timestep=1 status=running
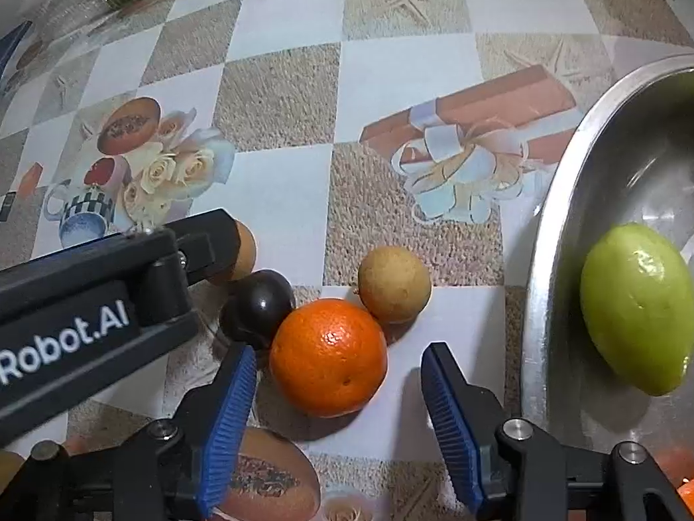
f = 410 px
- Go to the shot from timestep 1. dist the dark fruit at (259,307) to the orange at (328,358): 1.3 in
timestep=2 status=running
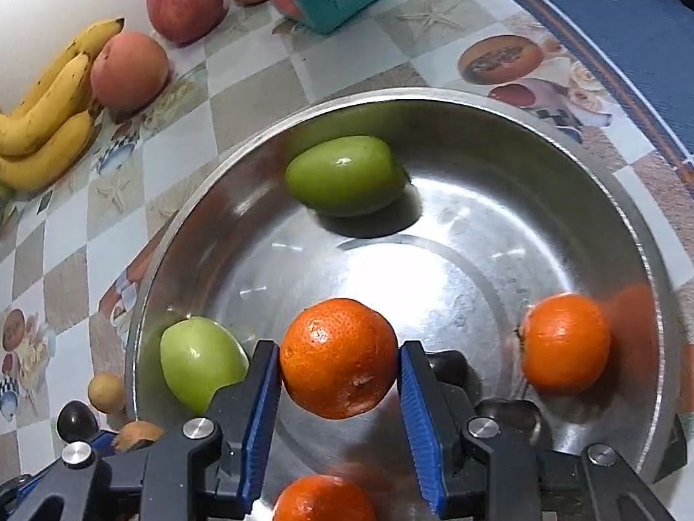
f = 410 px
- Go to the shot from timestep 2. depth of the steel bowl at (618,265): 4.9 in
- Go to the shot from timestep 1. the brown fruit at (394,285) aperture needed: 1.0 in
